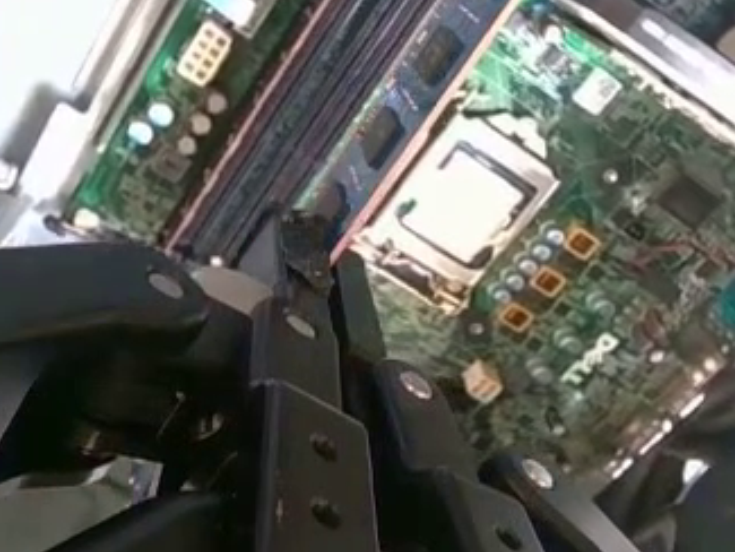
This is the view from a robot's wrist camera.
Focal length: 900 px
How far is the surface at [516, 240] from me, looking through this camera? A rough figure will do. The camera is 337 millimetres from the surface at [516, 240].
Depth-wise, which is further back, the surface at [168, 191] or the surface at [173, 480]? The surface at [168, 191] is the farther one.
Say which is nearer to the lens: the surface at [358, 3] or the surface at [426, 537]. Pretty sure it's the surface at [426, 537].
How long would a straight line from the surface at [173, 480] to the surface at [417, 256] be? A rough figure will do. Best guess: 232 millimetres.
